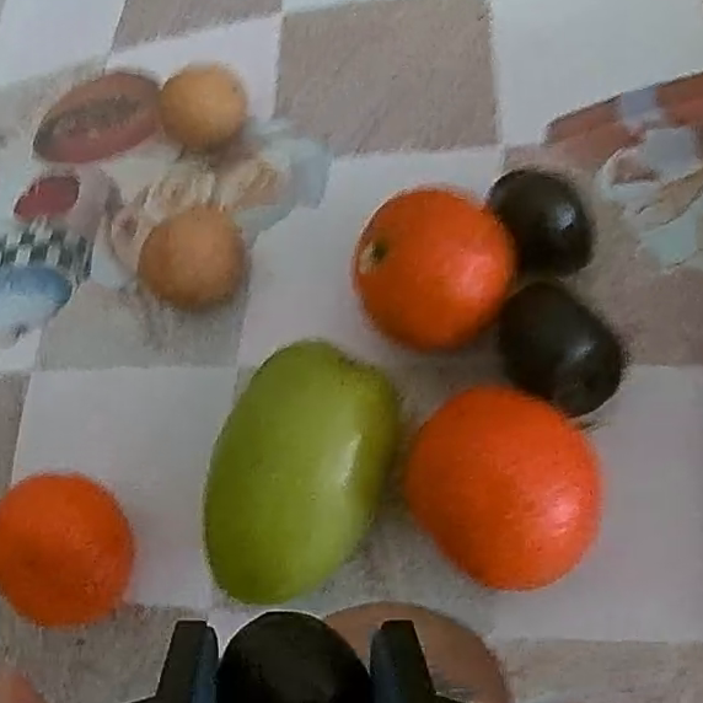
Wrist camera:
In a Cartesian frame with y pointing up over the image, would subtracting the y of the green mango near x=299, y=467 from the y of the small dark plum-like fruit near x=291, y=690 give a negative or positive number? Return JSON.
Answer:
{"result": "negative"}
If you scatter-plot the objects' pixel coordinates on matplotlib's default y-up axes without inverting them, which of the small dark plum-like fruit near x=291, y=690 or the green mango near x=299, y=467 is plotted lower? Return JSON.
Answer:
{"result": "the green mango"}
